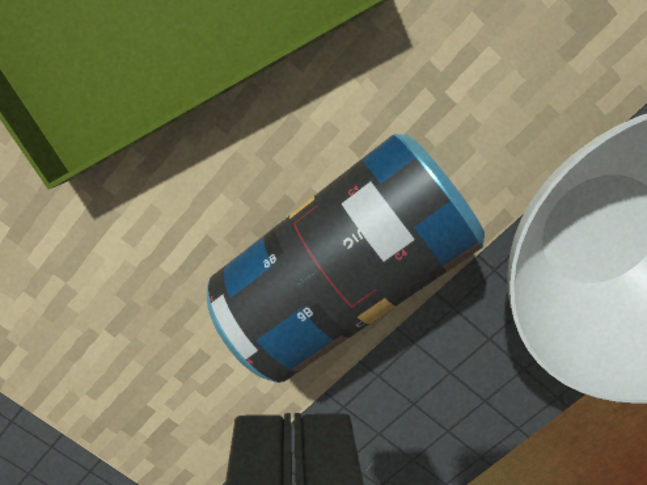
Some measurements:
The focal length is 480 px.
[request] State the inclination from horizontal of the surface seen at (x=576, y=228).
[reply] About 0°.
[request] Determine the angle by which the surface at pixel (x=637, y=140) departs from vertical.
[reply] About 39°.
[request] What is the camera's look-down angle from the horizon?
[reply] About 71°.
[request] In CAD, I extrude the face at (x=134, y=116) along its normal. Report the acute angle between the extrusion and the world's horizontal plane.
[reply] About 90°.
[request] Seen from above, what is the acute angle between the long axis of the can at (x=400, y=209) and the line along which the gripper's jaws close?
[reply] About 38°.
